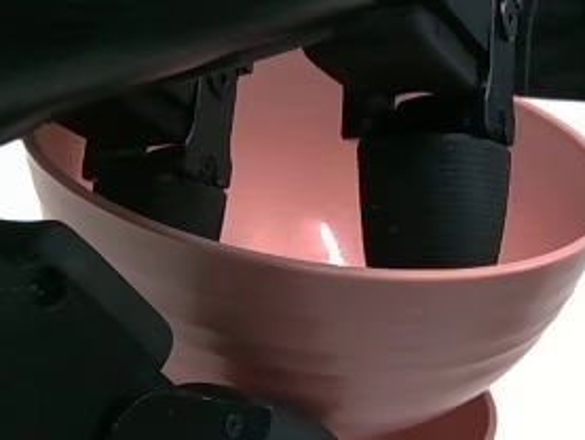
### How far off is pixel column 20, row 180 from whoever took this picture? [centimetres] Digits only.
41.9

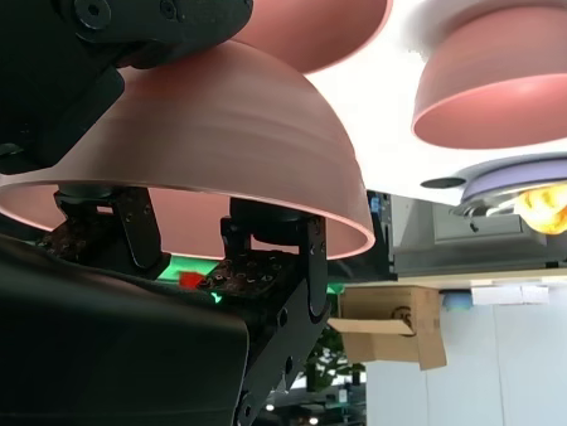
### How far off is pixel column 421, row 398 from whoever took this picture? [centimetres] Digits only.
220.7

